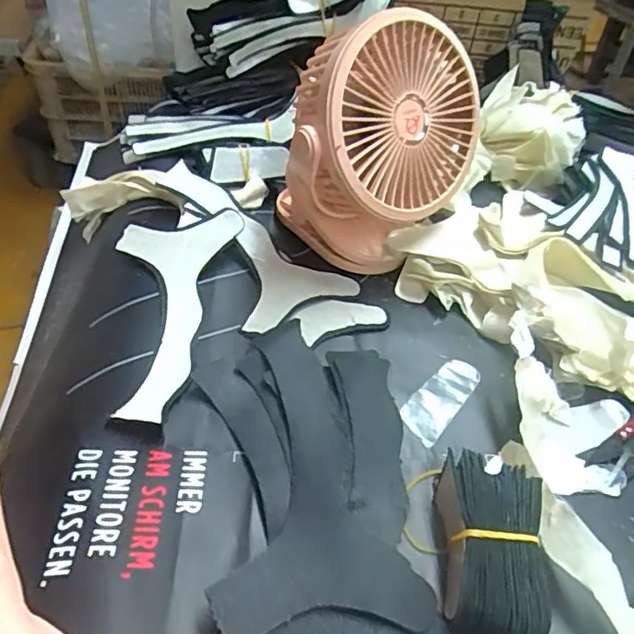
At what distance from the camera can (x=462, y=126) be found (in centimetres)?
38.6

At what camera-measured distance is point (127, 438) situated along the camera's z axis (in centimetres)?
31.1

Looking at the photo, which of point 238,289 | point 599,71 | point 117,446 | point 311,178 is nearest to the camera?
point 117,446

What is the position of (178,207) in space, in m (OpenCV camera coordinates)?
(-0.114, -0.090, 0.456)

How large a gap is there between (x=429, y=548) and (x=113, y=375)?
0.684ft

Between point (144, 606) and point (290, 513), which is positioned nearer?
point (144, 606)

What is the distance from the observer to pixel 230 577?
246mm

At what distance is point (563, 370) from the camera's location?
1.129ft

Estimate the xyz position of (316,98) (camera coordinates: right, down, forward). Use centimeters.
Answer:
(-0.1, -13.6, 34.7)

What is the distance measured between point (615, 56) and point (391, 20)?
196.7cm

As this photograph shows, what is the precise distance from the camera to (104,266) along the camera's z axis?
50.6cm

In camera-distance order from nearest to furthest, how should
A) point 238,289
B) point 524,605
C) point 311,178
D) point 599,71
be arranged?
point 524,605 → point 311,178 → point 238,289 → point 599,71

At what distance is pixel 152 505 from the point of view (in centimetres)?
28.4

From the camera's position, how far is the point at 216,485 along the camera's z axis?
0.30 metres

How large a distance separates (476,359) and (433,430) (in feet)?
0.22

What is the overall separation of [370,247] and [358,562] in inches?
9.13

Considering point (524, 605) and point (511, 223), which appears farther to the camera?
point (511, 223)

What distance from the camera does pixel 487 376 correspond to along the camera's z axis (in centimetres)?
35.8

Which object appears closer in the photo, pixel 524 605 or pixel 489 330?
pixel 524 605

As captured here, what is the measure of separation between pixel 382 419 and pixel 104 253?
0.32m

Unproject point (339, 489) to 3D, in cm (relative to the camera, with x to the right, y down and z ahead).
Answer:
(1.1, 8.7, 28.5)

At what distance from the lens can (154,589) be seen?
0.842ft

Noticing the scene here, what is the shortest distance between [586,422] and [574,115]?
0.31 meters
